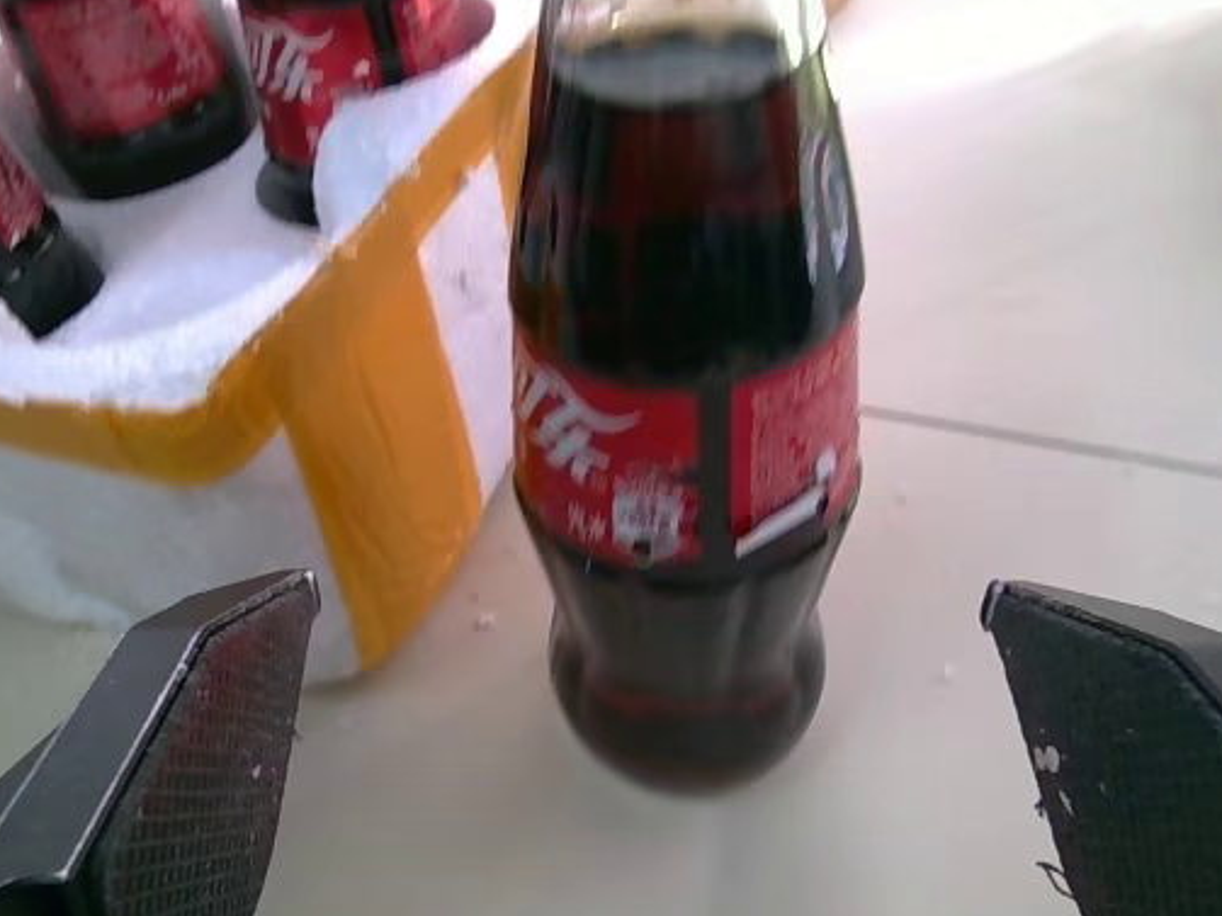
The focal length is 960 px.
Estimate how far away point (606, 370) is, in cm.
12.9
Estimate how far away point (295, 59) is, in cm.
20.8
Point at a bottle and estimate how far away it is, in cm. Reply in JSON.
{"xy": [681, 385], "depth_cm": 12.7}
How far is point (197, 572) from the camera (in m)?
0.20
